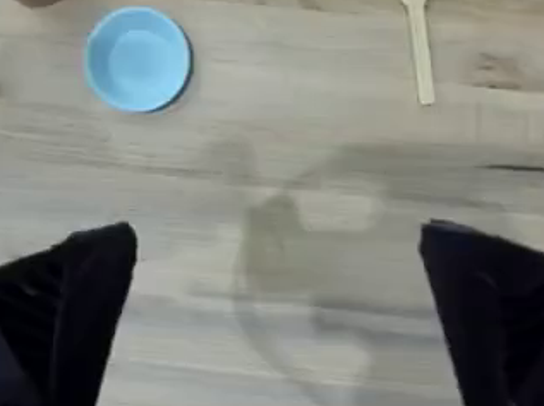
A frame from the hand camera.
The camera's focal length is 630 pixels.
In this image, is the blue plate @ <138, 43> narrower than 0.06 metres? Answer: Nope.
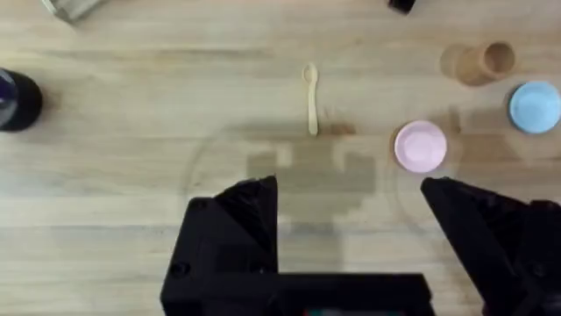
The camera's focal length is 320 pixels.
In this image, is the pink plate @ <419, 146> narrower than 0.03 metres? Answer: Nope.
